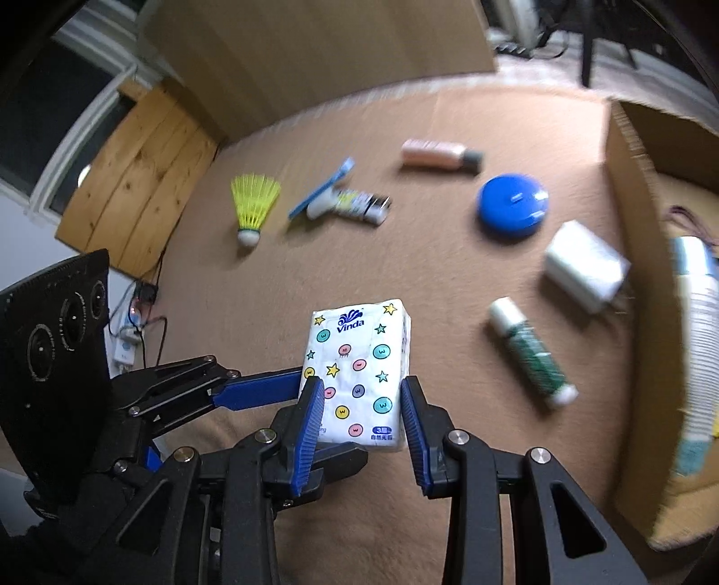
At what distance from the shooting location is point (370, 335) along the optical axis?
129 millimetres

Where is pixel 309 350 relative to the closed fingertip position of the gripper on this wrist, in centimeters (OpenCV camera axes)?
(-2.7, -1.7, 1.0)

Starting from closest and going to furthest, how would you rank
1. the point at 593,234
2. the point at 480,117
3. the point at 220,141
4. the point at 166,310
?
the point at 593,234 < the point at 480,117 < the point at 166,310 < the point at 220,141

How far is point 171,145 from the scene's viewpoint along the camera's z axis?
0.432 meters

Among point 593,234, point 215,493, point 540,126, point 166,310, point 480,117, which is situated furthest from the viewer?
point 166,310

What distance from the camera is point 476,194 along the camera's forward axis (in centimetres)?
18.3

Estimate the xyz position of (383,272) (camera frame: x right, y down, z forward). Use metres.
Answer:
(0.017, -0.030, 0.203)

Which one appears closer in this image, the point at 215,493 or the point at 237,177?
the point at 215,493

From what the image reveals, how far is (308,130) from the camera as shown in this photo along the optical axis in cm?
33.9

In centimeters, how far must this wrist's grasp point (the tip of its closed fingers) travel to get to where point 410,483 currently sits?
7.7

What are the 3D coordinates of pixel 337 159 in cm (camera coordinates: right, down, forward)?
(-2.6, -17.0, 27.5)

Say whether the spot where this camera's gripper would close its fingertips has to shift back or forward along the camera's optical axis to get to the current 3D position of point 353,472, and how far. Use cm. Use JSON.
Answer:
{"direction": "back", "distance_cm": 2.7}

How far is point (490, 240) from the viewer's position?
0.169 meters

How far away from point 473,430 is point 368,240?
0.159 metres

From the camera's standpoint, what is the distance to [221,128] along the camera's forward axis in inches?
18.12

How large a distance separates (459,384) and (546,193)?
15.1 cm

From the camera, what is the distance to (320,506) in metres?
0.167

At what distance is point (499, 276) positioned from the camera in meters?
0.160

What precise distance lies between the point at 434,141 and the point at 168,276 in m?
0.481

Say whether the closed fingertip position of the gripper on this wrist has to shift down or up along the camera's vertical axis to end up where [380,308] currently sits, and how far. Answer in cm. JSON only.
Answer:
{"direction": "up", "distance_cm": 3.9}

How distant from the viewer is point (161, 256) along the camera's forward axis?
1.569ft

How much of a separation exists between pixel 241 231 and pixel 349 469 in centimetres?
26.6

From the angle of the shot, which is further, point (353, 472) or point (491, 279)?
point (491, 279)

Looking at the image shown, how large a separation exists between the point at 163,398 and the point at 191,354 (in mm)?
223

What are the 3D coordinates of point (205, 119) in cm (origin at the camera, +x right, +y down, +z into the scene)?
(-35.5, -44.1, 44.2)

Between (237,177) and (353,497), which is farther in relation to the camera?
(237,177)

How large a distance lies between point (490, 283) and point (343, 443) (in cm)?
12.8
